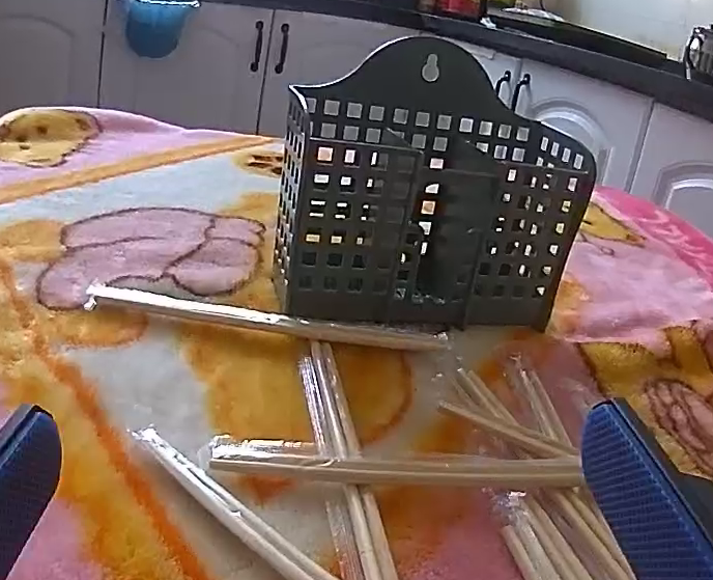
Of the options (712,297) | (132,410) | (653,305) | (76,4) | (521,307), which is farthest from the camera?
(76,4)

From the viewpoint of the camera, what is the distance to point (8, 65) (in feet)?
4.11

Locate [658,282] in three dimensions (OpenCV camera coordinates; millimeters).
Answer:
(269, -3, 524)

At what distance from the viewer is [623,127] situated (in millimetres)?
1035

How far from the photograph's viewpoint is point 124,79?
1.38 m

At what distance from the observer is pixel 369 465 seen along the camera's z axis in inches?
9.81

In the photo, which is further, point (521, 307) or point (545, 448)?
point (521, 307)

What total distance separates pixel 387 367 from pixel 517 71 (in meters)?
1.13

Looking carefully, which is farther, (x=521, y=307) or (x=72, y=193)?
(x=72, y=193)

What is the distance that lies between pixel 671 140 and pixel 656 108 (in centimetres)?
6.3

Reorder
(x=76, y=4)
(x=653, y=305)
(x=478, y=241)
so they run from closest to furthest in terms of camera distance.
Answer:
(x=478, y=241) → (x=653, y=305) → (x=76, y=4)

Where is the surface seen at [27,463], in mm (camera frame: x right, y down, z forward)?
(-55, 30, 95)

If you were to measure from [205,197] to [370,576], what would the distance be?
0.38 meters

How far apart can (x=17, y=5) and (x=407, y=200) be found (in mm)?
1311

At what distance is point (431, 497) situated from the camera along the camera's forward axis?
0.819 ft

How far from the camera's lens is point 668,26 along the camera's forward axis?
1489 mm

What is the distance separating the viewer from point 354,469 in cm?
24.7

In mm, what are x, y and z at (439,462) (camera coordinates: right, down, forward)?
(35, 71, 257)

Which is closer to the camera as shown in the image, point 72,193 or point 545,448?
point 545,448

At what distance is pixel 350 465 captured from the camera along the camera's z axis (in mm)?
248

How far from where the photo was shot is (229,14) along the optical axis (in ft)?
4.62

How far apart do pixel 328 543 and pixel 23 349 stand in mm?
176

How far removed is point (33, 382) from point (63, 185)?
10.68 inches
